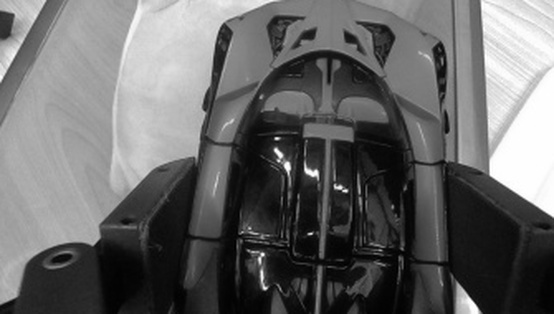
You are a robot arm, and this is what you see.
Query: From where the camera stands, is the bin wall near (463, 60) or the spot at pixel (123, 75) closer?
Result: The spot at pixel (123, 75).
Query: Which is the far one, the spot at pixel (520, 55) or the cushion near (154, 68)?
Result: The spot at pixel (520, 55).
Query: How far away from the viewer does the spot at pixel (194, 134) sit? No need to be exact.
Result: Approximately 152mm.
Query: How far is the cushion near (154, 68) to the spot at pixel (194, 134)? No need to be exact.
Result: Approximately 32mm.
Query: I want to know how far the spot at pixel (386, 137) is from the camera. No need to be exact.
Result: Approximately 87mm.
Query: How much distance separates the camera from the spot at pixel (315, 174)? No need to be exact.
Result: Approximately 84mm.
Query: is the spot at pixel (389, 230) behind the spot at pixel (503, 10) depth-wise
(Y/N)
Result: N.
